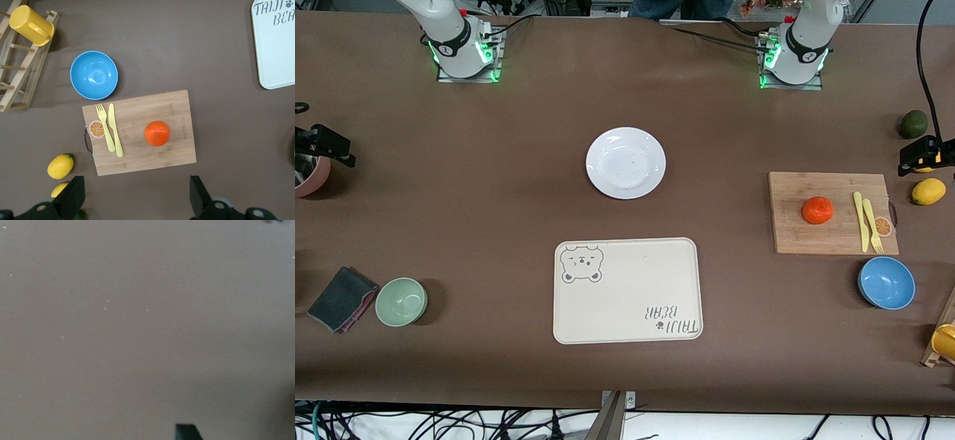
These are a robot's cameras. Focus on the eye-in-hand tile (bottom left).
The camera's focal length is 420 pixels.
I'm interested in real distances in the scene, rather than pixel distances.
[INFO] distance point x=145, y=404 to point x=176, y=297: 15.0 cm.
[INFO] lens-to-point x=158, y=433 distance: 58.7 cm.
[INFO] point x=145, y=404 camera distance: 57.7 cm.
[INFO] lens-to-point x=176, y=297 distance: 54.6 cm.
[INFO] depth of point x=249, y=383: 58.2 cm.
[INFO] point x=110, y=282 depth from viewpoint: 53.4 cm.
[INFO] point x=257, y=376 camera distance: 58.0 cm.
